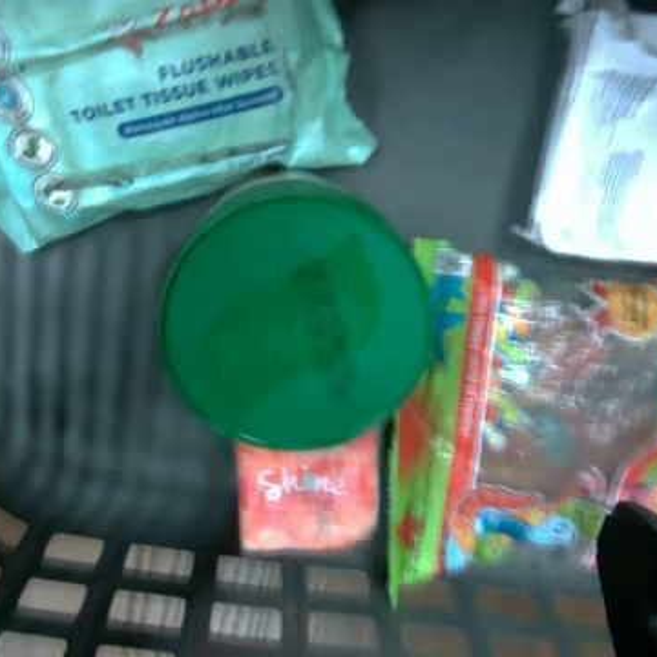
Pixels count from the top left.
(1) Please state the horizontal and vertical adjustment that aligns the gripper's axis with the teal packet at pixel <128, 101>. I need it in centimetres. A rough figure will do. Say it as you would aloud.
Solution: Five centimetres left, six centimetres up
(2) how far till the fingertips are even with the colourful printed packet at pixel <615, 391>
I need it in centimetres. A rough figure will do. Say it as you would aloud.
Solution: Eleven centimetres
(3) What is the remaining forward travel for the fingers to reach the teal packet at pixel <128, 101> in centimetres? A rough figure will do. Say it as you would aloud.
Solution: Twelve centimetres
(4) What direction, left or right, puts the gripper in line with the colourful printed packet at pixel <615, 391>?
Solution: Right
